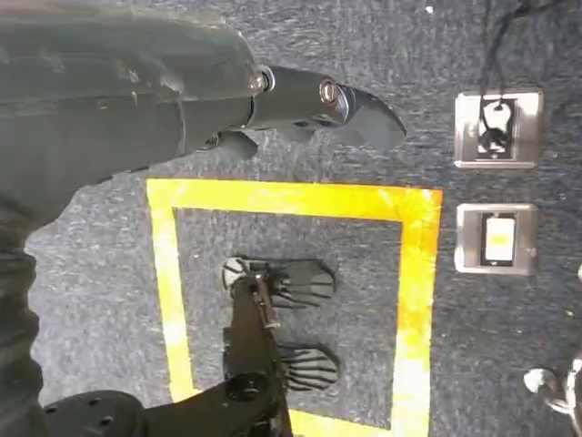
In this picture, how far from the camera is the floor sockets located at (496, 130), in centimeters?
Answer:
Roughly 51.7 cm
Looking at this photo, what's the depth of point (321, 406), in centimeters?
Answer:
Roughly 71.7 cm
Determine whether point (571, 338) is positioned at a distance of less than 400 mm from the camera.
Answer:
Nope
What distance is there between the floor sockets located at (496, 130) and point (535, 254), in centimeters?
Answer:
Roughly 17.8 cm
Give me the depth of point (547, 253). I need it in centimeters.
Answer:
Roughly 52.9 cm
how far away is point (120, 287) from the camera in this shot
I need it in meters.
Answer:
Roughly 0.835 m
